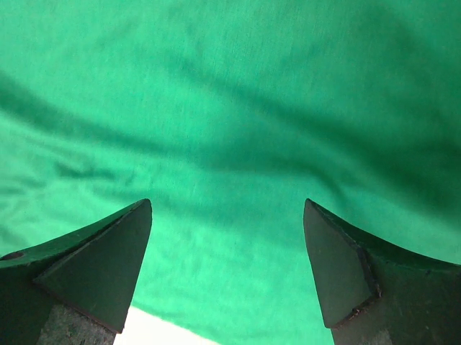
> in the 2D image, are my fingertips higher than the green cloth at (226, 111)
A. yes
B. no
B
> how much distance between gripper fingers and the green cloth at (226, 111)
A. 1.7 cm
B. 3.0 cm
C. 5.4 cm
C
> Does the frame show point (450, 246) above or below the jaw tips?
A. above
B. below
B
